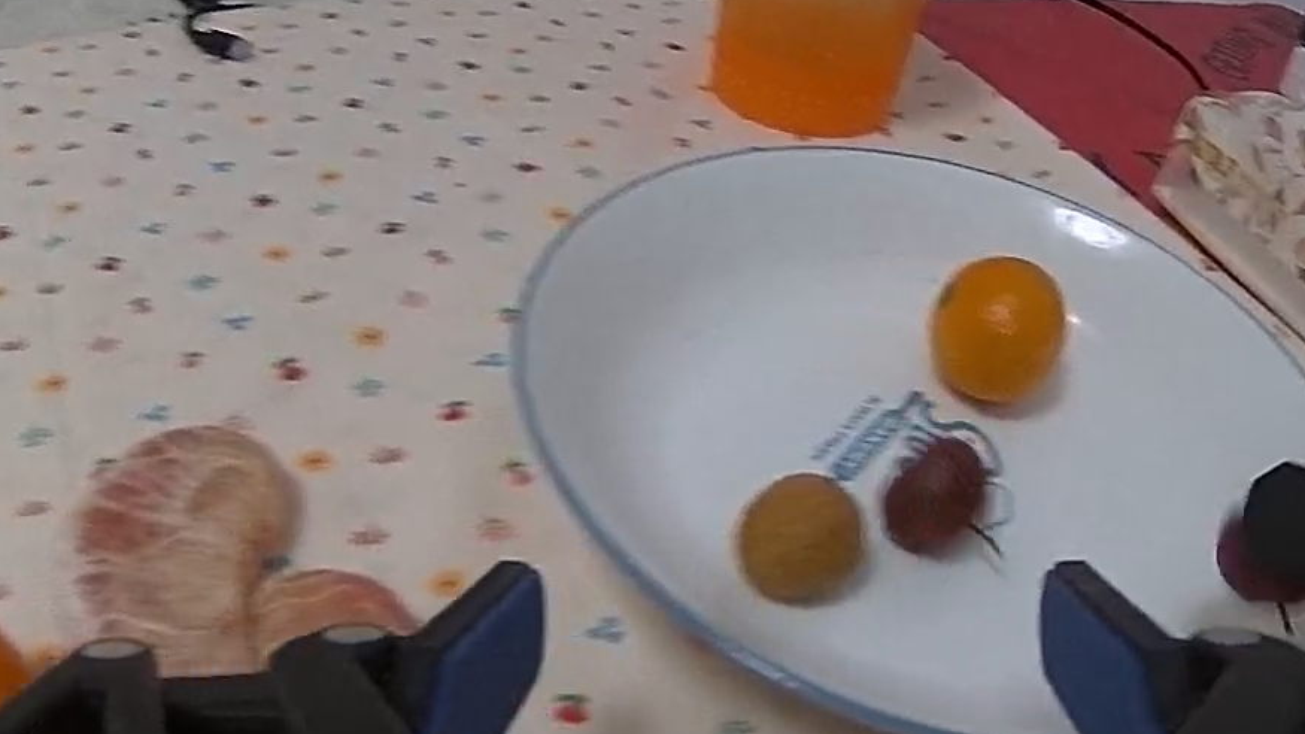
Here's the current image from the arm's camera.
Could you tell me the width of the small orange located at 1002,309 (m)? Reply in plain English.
A grasp on the small orange located at 1002,309 requires a jaw opening of about 0.036 meters.
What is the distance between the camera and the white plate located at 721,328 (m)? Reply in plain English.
From the lens, the white plate located at 721,328 is about 0.299 meters away.
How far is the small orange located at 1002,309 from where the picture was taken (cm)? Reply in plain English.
The range from the camera to the small orange located at 1002,309 is 28.6 centimeters.
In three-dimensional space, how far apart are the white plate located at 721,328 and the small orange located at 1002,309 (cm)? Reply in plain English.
The segment joining the white plate located at 721,328 and the small orange located at 1002,309 has a length of 7.5 centimeters.
